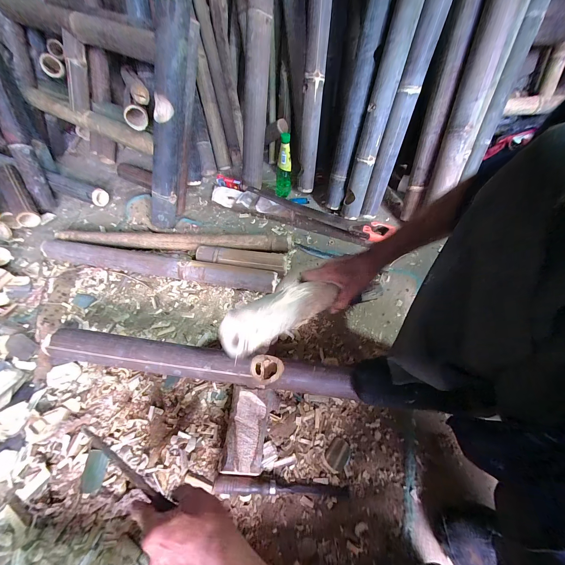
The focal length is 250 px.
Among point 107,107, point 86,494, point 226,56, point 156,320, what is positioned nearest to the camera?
point 86,494

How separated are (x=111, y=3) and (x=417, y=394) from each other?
4.591ft

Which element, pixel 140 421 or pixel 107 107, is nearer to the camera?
pixel 140 421

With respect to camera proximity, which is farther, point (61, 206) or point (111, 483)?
point (61, 206)

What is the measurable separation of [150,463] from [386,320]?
59.4cm

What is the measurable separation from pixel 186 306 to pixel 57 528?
0.434m

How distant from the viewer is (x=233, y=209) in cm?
89.0

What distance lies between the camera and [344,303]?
471 mm

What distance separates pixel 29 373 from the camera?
526 mm

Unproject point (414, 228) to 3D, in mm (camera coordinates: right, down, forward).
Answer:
(233, -96, 437)

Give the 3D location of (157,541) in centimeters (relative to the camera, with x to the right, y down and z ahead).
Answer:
(-14.5, 30.1, 28.8)

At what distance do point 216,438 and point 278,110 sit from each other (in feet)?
3.843

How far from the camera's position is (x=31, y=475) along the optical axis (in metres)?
0.429

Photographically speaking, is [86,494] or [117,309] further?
[117,309]

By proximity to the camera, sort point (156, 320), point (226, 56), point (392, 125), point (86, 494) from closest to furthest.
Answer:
point (86, 494) → point (156, 320) → point (392, 125) → point (226, 56)

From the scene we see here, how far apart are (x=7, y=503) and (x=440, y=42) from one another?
51.14 inches

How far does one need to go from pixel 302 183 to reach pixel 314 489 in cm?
87.9

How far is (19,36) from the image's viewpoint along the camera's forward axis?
29.94 inches

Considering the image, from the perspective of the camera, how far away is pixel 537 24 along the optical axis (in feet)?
2.112

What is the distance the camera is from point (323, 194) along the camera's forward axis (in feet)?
3.012

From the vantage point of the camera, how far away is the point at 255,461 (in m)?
0.426

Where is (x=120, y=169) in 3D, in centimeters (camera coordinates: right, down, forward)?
(-59.2, -41.2, 90.4)

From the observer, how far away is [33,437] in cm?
45.2
